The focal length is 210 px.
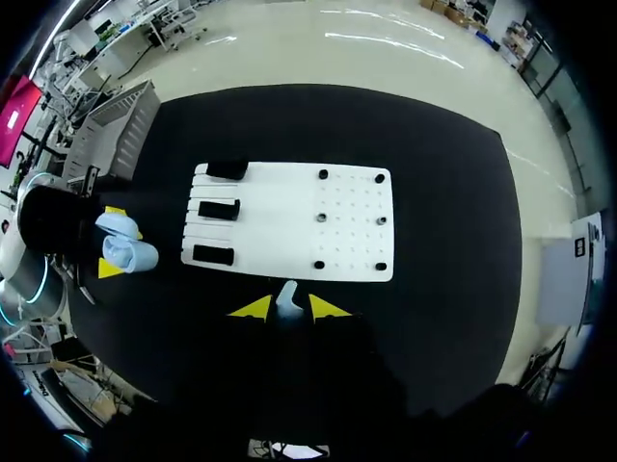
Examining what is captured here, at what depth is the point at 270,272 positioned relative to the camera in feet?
0.830

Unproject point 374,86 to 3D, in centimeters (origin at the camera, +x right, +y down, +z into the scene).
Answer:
(15.5, -27.6, 31.6)

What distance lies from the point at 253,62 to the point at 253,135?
18.9cm

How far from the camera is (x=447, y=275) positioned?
0.236 m

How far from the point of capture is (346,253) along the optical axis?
25.1cm

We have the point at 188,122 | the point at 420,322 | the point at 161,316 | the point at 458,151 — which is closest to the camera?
the point at 420,322

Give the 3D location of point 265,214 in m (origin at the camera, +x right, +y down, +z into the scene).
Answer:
(-0.041, -0.014, 0.268)

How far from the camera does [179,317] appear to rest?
25.0 centimetres

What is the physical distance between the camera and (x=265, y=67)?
0.320m

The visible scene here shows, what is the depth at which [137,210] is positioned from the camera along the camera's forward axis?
29.1 cm

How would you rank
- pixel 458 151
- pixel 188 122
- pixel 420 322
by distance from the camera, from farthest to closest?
pixel 188 122, pixel 458 151, pixel 420 322

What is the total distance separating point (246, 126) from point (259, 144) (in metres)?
0.049

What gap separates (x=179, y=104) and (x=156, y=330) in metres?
0.451

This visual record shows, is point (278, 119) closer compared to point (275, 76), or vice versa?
point (278, 119)

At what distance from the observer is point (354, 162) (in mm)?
278

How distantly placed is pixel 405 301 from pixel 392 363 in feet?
0.316

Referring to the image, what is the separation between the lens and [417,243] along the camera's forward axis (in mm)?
249

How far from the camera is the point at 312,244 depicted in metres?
0.256

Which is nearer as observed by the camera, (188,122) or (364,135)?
(364,135)

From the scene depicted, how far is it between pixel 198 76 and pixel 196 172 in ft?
0.833

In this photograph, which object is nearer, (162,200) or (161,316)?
(161,316)

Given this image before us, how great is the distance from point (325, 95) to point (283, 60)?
0.124m

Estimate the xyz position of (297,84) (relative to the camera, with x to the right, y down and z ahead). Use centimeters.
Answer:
(0.1, -26.5, 31.8)
